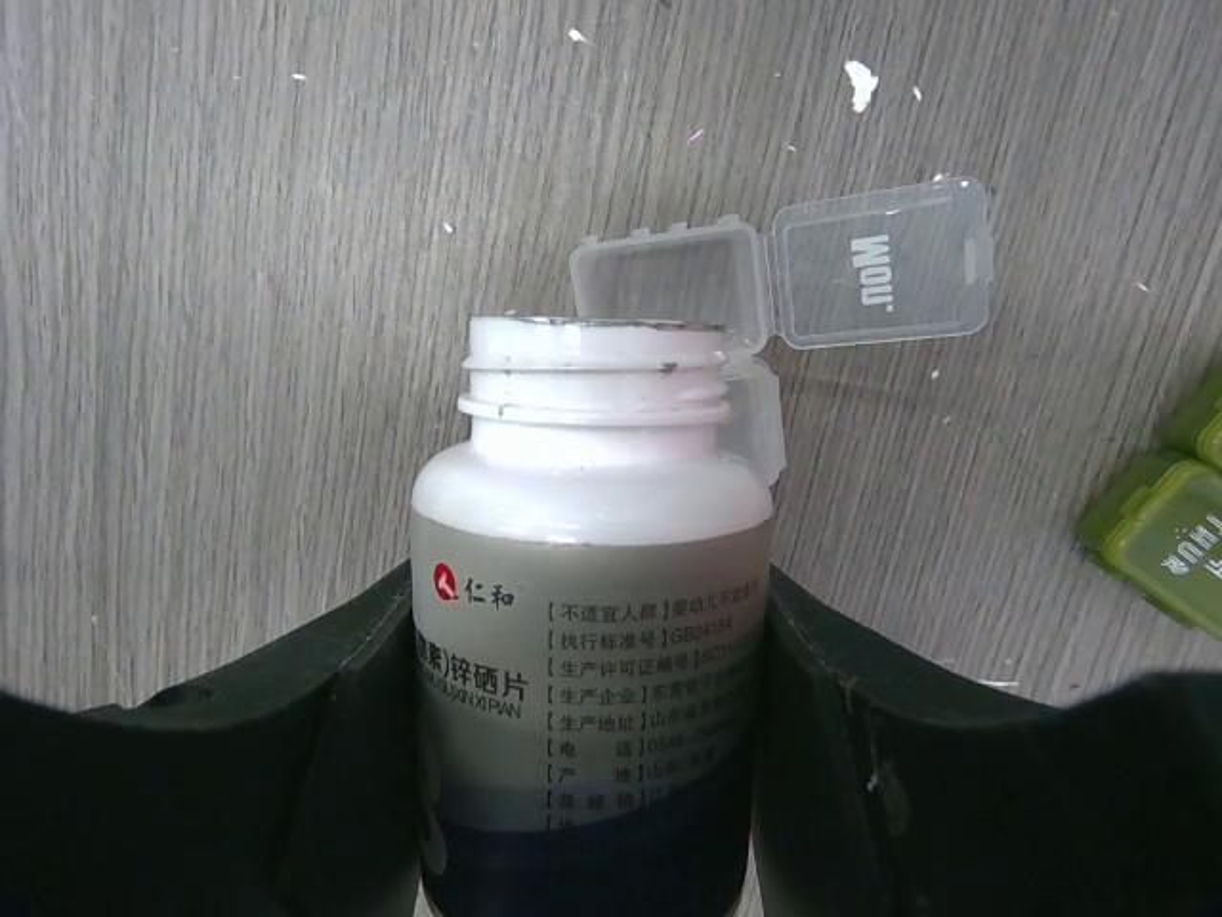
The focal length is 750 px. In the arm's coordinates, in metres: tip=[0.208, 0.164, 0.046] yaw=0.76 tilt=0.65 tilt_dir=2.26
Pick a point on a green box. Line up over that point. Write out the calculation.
Green box: pixel (1152, 530)
Going straight down, the gripper lands at: (589, 556)
Gap right in the picture ~ 0.124 m
Gap up in the picture ~ 0.001 m
Picture right, in the arm's axes = (cos(yaw), sin(yaw)) = (cos(0.76), sin(0.76)) = (0.725, 0.689)
Picture up, in the arm's axes = (-sin(yaw), cos(yaw)) = (-0.689, 0.725)
Move = gap right * picture right + gap up * picture up = 0.124 * (0.725, 0.689) + 0.001 * (-0.689, 0.725) = (0.089, 0.086) m
Goal = tip + move = (0.208, 0.164) + (0.089, 0.086) = (0.297, 0.250) m
Distance to move = sqrt(0.089**2 + 0.086**2) = 0.124 m
Lined up to begin with (within 0.02 m)? 0.124 >= 0.02, so no
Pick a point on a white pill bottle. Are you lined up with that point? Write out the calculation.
White pill bottle: pixel (592, 545)
Going straight down, the gripper lands at: (589, 556)
Gap right in the picture ~ -0.001 m
Gap up in the picture ~ 0.023 m
Picture right, in the arm's axes = (cos(yaw), sin(yaw)) = (cos(0.76), sin(0.76)) = (0.725, 0.689)
Picture up, in the arm's axes = (-sin(yaw), cos(yaw)) = (-0.689, 0.725)
Move = gap right * picture right + gap up * picture up = -0.001 * (0.725, 0.689) + 0.023 * (-0.689, 0.725) = (-0.017, 0.016) m
Goal = tip + move = (0.208, 0.164) + (-0.017, 0.016) = (0.191, 0.180) m
Distance to move = sqrt((-0.017)**2 + 0.016**2) = 0.023 m
Lined up (within 0.02 m)? 0.023 >= 0.02, so no
